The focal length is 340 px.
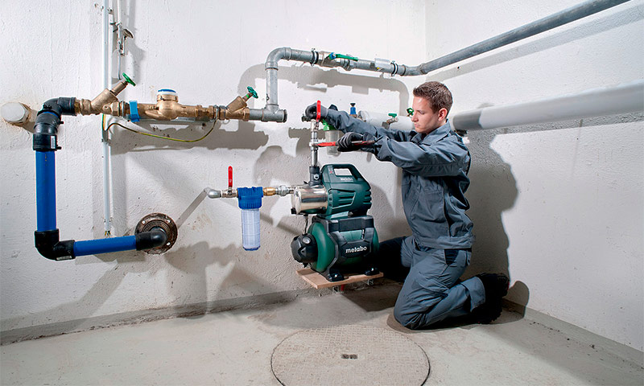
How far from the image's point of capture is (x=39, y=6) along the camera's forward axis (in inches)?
49.6

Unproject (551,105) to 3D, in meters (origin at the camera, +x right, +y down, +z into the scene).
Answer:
(0.86, -0.33, 1.28)

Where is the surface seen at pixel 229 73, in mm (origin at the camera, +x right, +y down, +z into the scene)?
(-424, -545, 1547)

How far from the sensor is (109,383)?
104cm

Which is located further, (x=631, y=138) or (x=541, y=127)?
(x=541, y=127)

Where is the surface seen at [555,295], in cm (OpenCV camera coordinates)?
(97, 43, 141)

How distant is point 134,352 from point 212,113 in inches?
37.0

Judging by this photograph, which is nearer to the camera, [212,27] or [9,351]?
[9,351]

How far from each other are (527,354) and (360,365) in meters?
0.62

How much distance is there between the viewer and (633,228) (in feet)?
3.90

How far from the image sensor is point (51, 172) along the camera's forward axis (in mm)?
1173

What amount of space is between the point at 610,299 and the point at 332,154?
127cm

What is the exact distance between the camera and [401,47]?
1958mm

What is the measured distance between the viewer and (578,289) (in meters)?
1.33

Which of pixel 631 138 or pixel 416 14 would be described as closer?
pixel 631 138

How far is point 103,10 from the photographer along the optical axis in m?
1.30

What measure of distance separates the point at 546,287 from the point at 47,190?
196cm

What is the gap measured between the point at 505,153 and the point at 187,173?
1.47 meters

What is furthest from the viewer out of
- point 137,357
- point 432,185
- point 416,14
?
point 416,14

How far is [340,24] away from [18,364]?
1.94m

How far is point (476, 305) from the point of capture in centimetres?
140

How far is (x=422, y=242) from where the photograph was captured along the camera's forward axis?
58.9 inches

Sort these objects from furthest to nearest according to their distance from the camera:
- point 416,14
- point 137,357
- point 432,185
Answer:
point 416,14 → point 432,185 → point 137,357
